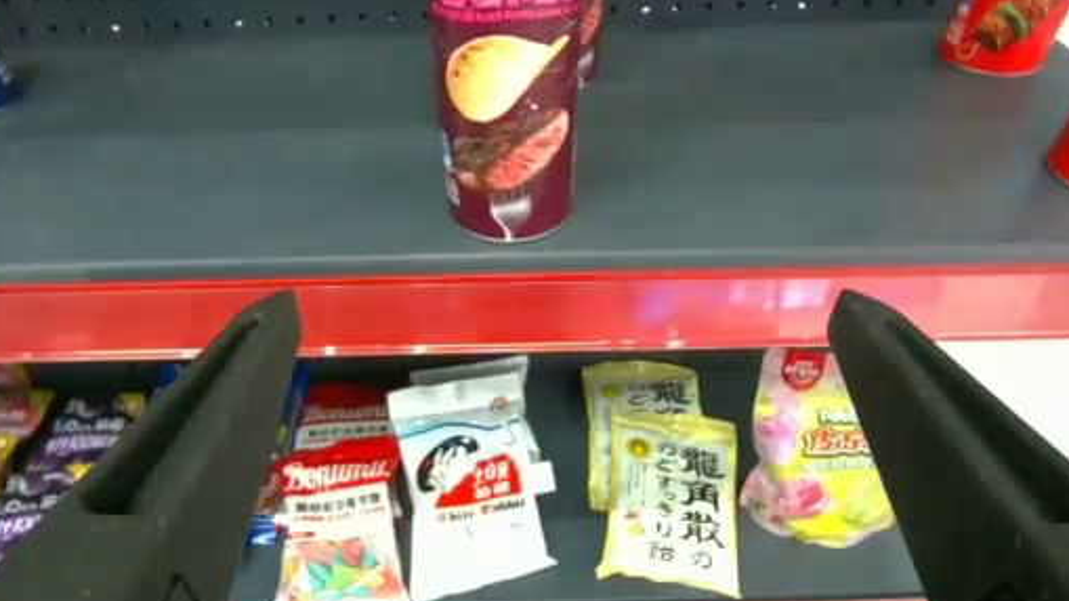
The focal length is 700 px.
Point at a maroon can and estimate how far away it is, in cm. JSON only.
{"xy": [502, 1], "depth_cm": 26.3}
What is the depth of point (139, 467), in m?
0.085
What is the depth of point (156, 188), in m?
0.394
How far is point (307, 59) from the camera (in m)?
0.516
